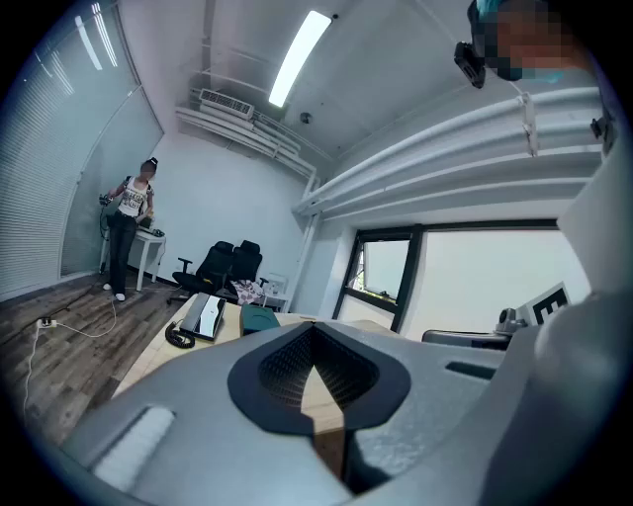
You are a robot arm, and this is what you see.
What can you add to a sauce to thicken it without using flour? Cornstarch mixed with cold water
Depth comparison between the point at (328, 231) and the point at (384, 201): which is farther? the point at (328, 231)
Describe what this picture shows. A wide fisheye view from a grey gripper shows an office-like room with a person standing at the left, black chairs near the back wall, a desk with a telephone, and another person with a blurred face at the upper right.
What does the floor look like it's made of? Wood planks or wood-look flooring
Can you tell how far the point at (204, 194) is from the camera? about 2.11 m
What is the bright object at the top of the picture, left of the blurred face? It is a long rectangular ceiling light that is switched on.
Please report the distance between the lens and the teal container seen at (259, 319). about 0.55 m
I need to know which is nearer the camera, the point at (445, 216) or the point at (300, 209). the point at (445, 216)
